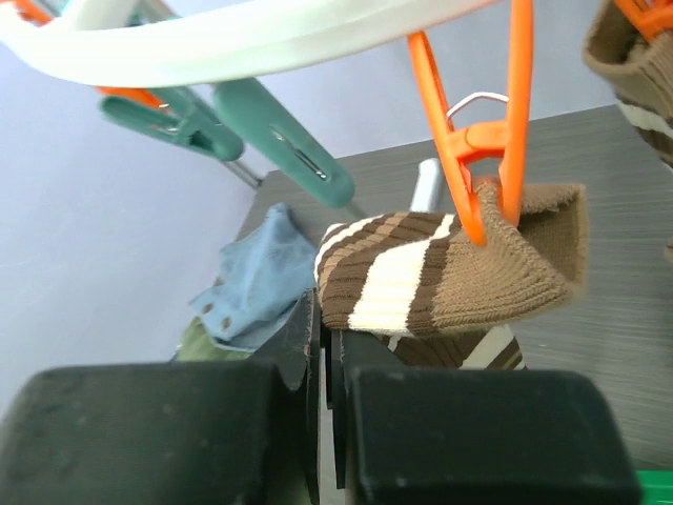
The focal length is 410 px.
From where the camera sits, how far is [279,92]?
2.419ft

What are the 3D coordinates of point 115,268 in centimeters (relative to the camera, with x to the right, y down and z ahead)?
(-45.1, 3.4, 82.7)

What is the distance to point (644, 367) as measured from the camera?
1.221 ft

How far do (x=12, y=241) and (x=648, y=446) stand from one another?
920 mm

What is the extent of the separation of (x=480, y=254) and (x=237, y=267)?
72.6cm

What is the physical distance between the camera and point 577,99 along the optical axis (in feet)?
1.762

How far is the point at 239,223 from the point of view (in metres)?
1.038

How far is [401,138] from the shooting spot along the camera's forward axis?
0.732 m

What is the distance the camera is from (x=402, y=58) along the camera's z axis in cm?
57.8

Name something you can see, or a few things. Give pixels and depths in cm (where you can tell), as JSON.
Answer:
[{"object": "orange clip", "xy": [486, 137]}, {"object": "hanger", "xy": [243, 43]}, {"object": "striped sock", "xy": [442, 278], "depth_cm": 10.8}]

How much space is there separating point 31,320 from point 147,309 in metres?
0.206

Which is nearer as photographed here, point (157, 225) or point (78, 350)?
point (78, 350)

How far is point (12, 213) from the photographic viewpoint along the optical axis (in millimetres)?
705

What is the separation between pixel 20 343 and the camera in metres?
0.717

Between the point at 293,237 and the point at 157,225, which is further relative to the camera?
the point at 157,225

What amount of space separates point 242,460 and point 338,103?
0.731 m

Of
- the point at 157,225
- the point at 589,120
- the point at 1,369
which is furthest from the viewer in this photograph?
the point at 157,225

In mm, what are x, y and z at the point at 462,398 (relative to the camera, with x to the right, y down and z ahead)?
(10, 12, 32)
